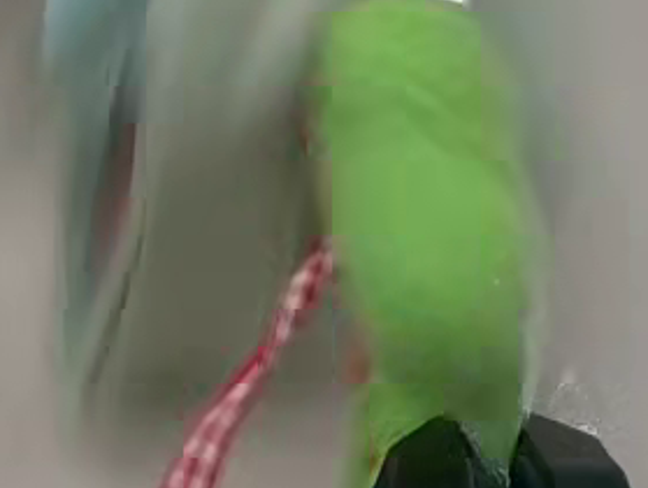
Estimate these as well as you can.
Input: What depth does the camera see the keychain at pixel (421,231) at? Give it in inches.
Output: 3.9 in
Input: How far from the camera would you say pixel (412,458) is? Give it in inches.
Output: 3.1 in
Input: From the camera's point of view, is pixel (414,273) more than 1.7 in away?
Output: Yes
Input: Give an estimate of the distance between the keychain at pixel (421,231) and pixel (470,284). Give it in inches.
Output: 0.3 in
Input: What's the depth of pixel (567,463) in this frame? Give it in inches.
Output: 3.0 in
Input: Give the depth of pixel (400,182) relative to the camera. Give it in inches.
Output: 4.1 in
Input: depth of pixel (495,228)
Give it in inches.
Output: 3.9 in
